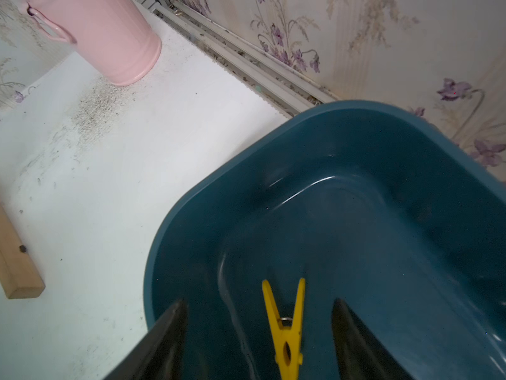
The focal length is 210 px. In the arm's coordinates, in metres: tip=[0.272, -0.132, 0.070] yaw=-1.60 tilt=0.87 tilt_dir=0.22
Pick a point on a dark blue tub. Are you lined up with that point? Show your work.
Dark blue tub: pixel (378, 138)
Where the gripper would land if lowered vertically: (283, 298)
Gap right in the picture ≈ 0.068 m
Gap up in the picture ≈ 0.085 m
Picture right, in the arm's axes = (cos(yaw), sin(yaw)) = (cos(-1.60), sin(-1.60)) = (-0.029, -1.000)
Picture up, in the arm's axes = (-sin(yaw), cos(yaw)) = (1.000, -0.029)
Move = gap right × picture right + gap up × picture up = 0.068 × (-0.029, -1.000) + 0.085 × (1.000, -0.029) = (0.083, -0.070) m
Target = tip + move = (0.272, -0.132) + (0.083, -0.070) = (0.355, -0.202) m
Length of the move = √(0.083² + (-0.070)²) = 0.109 m
Lined up (within 0.02 m)? 0.109 ≥ 0.02, so no
